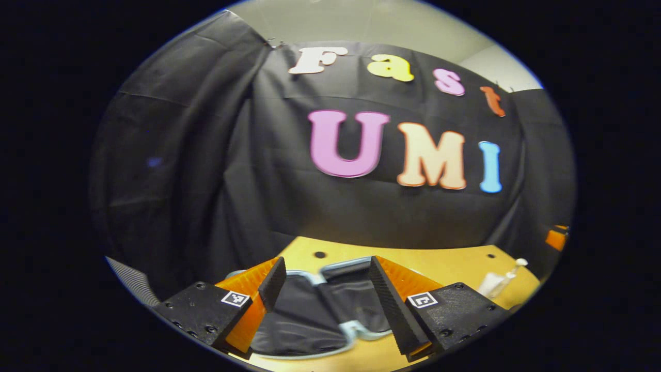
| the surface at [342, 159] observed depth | 25.6 inches |
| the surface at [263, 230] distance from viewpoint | 30.2 inches |
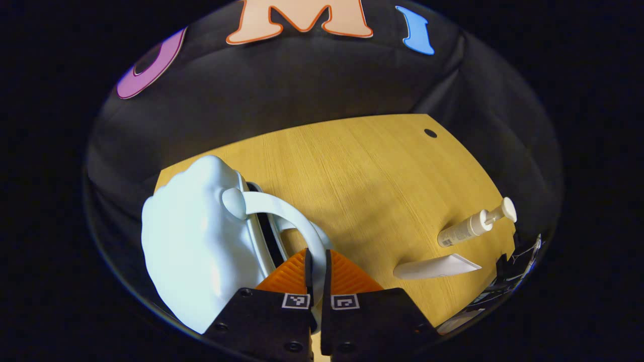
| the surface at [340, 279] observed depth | 3.5 inches |
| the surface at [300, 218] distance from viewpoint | 5.5 inches |
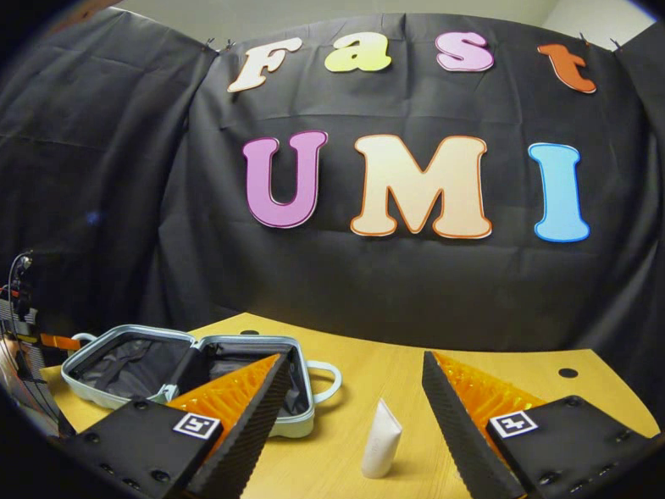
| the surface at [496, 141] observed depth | 24.1 inches |
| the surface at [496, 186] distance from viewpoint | 24.0 inches |
